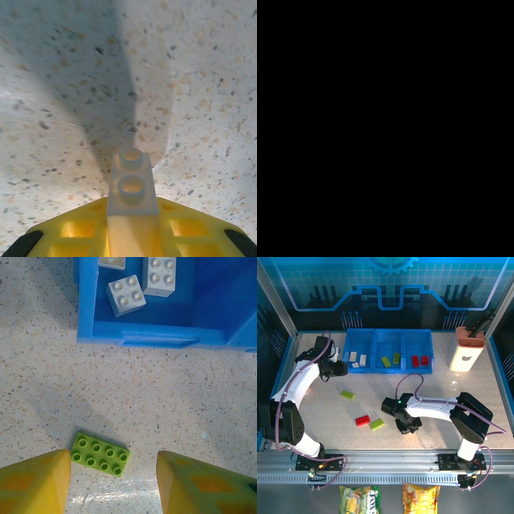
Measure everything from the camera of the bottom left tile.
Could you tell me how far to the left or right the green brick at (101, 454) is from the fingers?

The left-right offset of the green brick at (101, 454) with respect to the end effector is 12 mm left.

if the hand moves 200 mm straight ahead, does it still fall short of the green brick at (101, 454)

No

